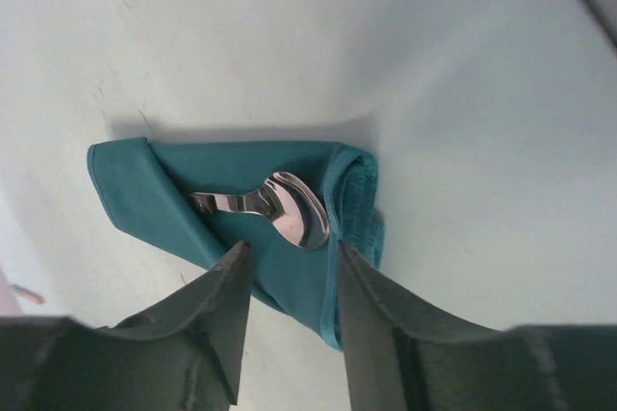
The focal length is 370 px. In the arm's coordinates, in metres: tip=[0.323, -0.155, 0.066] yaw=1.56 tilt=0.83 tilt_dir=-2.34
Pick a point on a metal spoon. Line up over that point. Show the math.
Metal spoon: at (282, 200)
Where the gripper would land: (333, 224)
Offset right in the picture: about -0.035 m
Offset up in the picture: about 0.002 m
Picture right, in the arm's axes = (cos(yaw), sin(yaw)) = (cos(1.56), sin(1.56)) = (0.011, 1.000)
Picture up, in the arm's axes = (-sin(yaw), cos(yaw)) = (-1.000, 0.011)
Move = offset right * picture right + offset up * picture up = -0.035 * (0.011, 1.000) + 0.002 * (-1.000, 0.011) = (-0.002, -0.035) m
New position = tip + move = (0.323, -0.155) + (-0.002, -0.035) = (0.321, -0.190) m
Length of the move = sqrt((-0.002)^2 + (-0.035)^2) = 0.035 m
Lined up already (within 0.02 m)? 0.035 >= 0.02, so no
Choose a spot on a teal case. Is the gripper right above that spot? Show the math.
Teal case: at (146, 173)
Where the gripper would land: (333, 224)
Offset right in the picture: about -0.165 m
Offset up in the picture: about -0.006 m, ignoring height (the point only appears above the landing spot because of the viewpoint)
Picture right, in the arm's axes = (cos(yaw), sin(yaw)) = (cos(1.56), sin(1.56)) = (0.011, 1.000)
Picture up, in the arm's axes = (-sin(yaw), cos(yaw)) = (-1.000, 0.011)
Move = offset right * picture right + offset up * picture up = -0.165 * (0.011, 1.000) + (-0.006) * (-1.000, 0.011) = (0.004, -0.165) m
New position = tip + move = (0.323, -0.155) + (0.004, -0.165) = (0.327, -0.320) m
Length of the move = sqrt(0.004^2 + (-0.165)^2) = 0.165 m
Lined up (within 0.02 m)? 0.165 >= 0.02, so no
